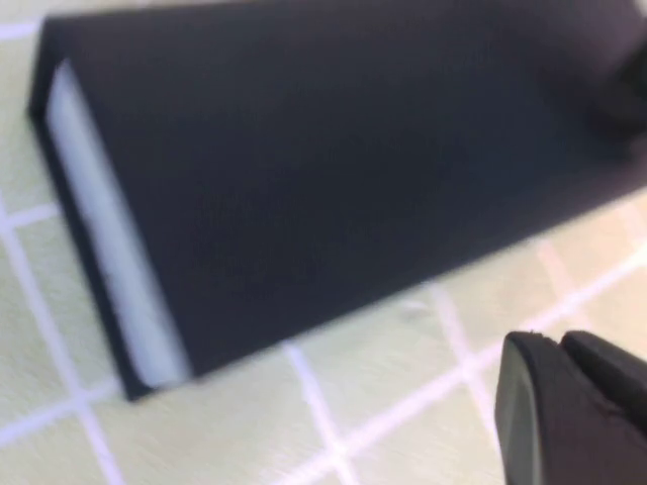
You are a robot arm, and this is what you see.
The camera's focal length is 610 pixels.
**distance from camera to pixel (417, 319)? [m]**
0.176 meters

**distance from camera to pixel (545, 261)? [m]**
0.205 meters

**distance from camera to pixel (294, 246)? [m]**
0.118 meters

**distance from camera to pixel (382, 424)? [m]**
0.164 meters

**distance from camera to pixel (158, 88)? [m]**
0.115 meters

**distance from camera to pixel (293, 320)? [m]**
0.115 meters

